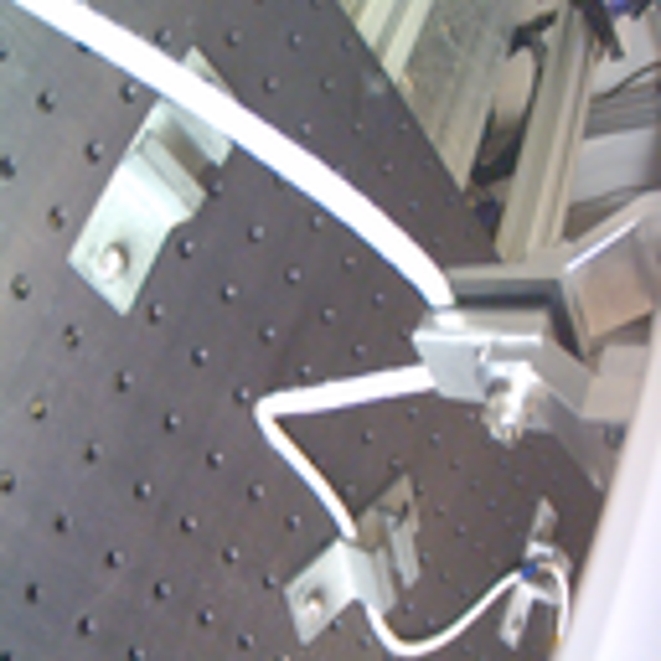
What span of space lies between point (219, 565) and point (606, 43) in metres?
0.540

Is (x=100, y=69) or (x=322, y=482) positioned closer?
(x=100, y=69)

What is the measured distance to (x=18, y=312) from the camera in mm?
183

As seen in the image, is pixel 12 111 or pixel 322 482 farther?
pixel 322 482

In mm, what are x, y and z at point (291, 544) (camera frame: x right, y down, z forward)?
(-17, 76, 259)

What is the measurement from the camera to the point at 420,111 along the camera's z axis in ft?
1.673

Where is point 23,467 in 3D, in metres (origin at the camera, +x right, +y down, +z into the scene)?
(-0.114, 0.037, 0.184)

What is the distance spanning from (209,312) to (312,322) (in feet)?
0.180

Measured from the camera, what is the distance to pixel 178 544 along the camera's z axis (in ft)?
0.732

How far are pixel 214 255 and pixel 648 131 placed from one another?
0.755m

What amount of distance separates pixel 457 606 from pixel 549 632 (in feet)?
0.479

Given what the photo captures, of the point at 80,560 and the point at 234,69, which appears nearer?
the point at 80,560

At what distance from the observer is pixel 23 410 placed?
7.24 inches

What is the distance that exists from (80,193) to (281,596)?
0.545ft

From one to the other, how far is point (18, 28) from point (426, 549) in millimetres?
293

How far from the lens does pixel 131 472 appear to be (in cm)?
21.1

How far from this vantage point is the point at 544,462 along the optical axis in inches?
15.94

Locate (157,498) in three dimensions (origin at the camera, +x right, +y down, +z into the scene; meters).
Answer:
(-0.070, 0.051, 0.217)

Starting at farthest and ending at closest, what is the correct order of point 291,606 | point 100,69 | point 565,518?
point 565,518 > point 291,606 > point 100,69

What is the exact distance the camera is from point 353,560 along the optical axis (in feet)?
0.893

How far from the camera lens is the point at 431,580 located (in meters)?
0.323

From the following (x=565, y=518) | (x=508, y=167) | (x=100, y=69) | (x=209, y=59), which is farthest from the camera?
(x=508, y=167)

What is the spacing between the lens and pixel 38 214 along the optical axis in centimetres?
18.7
